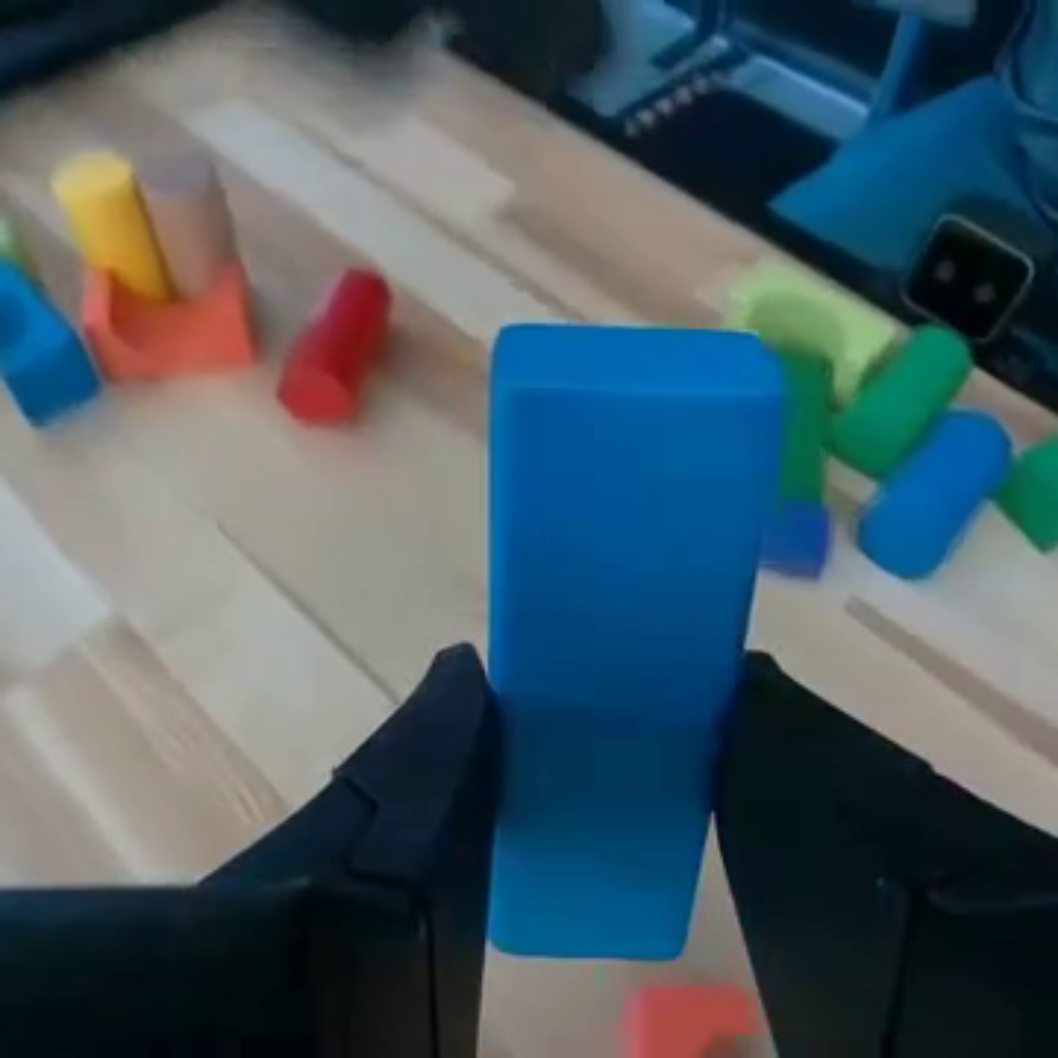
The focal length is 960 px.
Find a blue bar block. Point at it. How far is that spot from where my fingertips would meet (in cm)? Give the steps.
Where the fingertips would meet: pixel (597, 705), depth: about 11.0 cm
Blue bar block: pixel (639, 412), depth: about 7.8 cm
Ahead = object depth - fingertip depth = 7.8 - 11.0 = -3.2 cm
Right of the fingertips: about 0.1 cm
Down from the fingertips: about -2.9 cm
Distance = sqrt(ahead^2 + right^2 + down^2) = sqrt((-3.2)^2 + 0.1^2 + (-2.9)^2) = 4.3 cm
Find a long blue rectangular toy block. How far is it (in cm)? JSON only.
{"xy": [19, 333], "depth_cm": 36.1}
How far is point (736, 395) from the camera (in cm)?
7.8
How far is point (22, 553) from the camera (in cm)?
33.0
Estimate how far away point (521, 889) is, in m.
0.105
